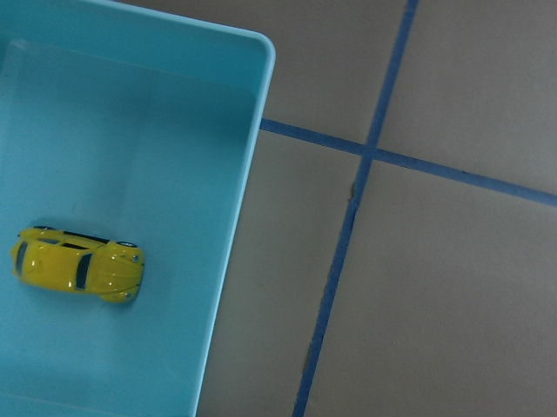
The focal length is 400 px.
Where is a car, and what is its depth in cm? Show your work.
Location: (57, 260)
Opposite edges: (70, 292), (82, 234)
Span in pixels = √((82 − 70)² + (292 − 234)²) = 59 px
Real span ≈ 5.0 cm
Depth = focal length × real span ÷ span in pixels = 400 × 5.0 ÷ 59 = 33.9 cm
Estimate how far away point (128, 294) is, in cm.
33.8
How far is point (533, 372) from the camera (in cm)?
36.8
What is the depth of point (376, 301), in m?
0.362
